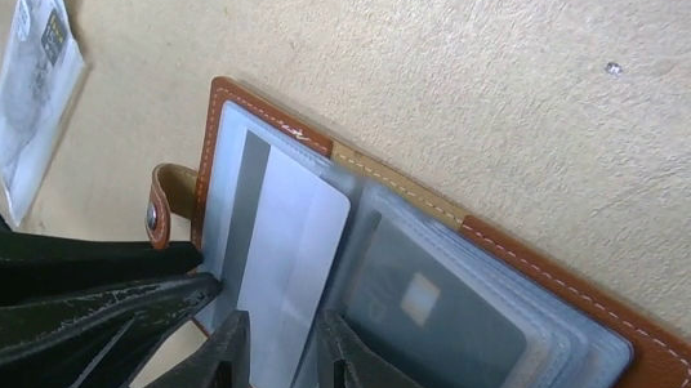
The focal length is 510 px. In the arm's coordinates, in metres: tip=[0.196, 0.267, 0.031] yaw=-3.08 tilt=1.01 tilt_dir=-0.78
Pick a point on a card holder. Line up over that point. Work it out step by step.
Card holder: at (655, 378)
Going straight down, the gripper lands at: (332, 305)
Offset right in the image ≈ 0.088 m
Offset up in the image ≈ 0.005 m, after correcting for the viewing angle (in raw pixels, the point is below the landing spot)
Image right, in the arm's axes = (cos(yaw), sin(yaw)) = (cos(-3.08), sin(-3.08)) = (-0.998, -0.062)
Image up, in the arm's axes = (-sin(yaw), cos(yaw)) = (0.062, -0.998)
Move = offset right × image right + offset up × image up = 0.088 × (-0.998, -0.062) + 0.005 × (0.062, -0.998) = (-0.088, -0.010) m
Target = tip + move = (0.196, 0.267) + (-0.088, -0.010) = (0.108, 0.257) m
Distance to move = √((-0.088)² + (-0.010)²) = 0.089 m
Lined up to begin with (within 0.02 m)? 0.089 ≥ 0.02, so no
